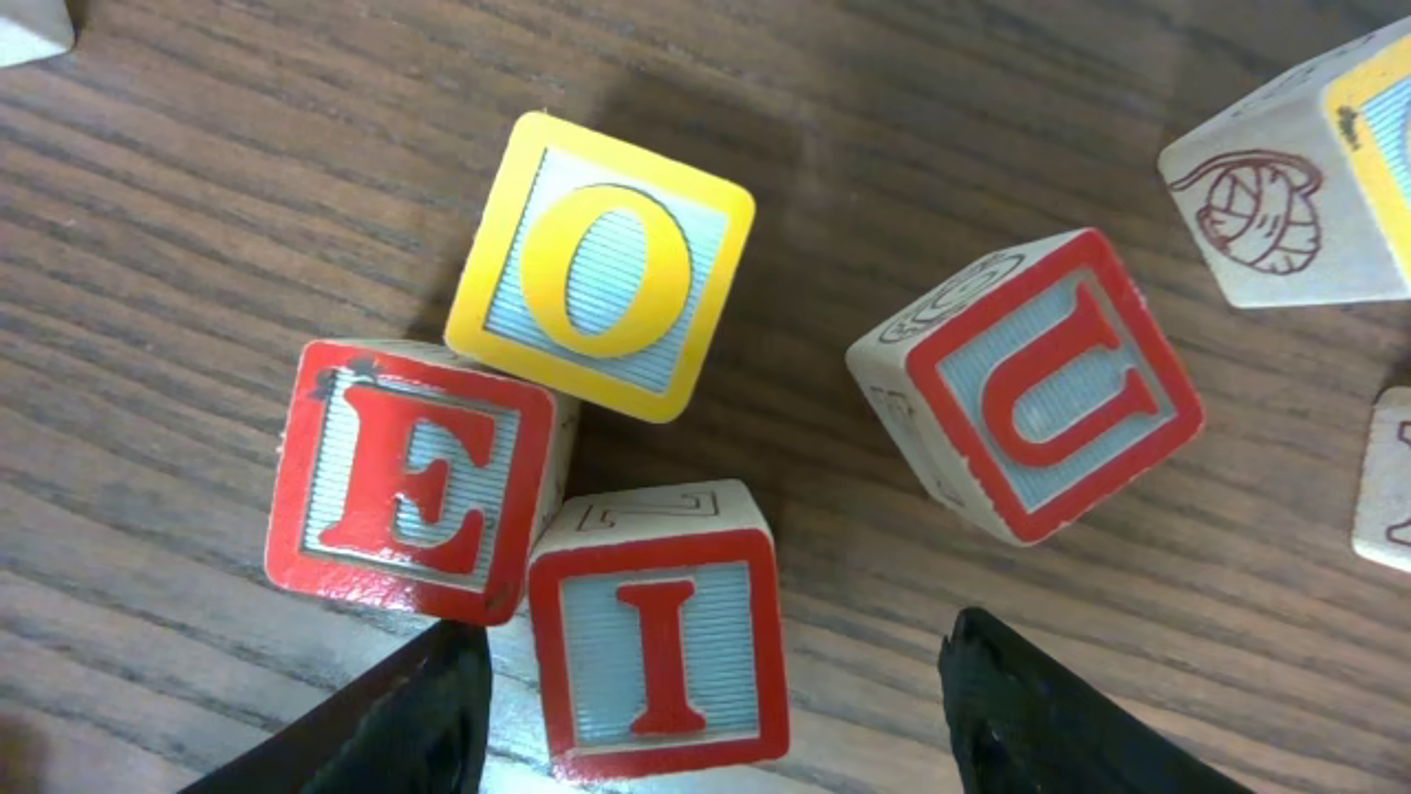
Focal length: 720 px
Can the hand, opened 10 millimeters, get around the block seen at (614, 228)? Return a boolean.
False
